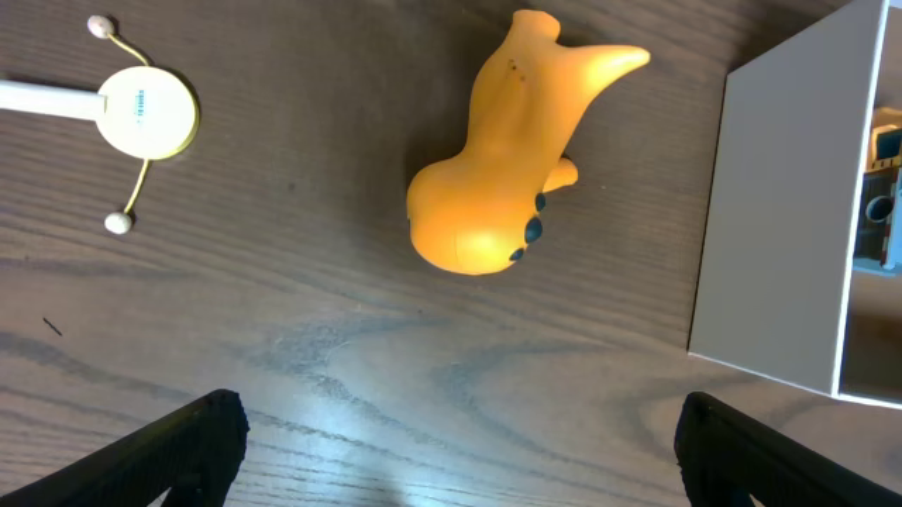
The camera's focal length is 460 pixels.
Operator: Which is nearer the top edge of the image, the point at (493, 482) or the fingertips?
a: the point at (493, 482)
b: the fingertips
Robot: b
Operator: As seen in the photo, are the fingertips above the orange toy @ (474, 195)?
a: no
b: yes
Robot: a
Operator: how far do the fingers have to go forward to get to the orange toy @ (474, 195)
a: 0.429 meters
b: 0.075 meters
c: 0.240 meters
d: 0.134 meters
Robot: d
